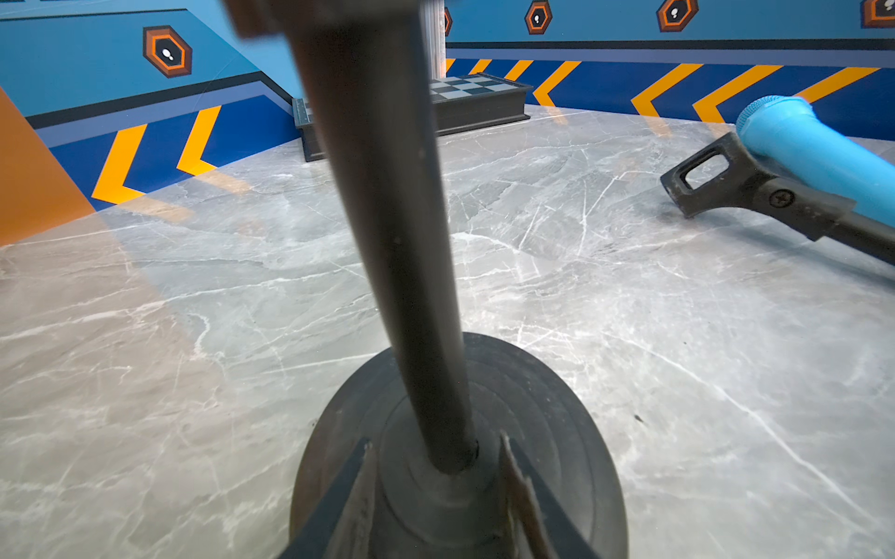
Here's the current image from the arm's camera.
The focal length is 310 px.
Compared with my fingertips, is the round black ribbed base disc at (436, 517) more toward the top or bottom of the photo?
bottom
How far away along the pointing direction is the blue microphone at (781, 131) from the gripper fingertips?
0.241 m
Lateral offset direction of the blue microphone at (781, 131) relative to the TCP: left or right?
right
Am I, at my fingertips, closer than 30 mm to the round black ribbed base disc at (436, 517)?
yep
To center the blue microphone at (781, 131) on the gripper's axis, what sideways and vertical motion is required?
right 0.308 m / up 0.069 m
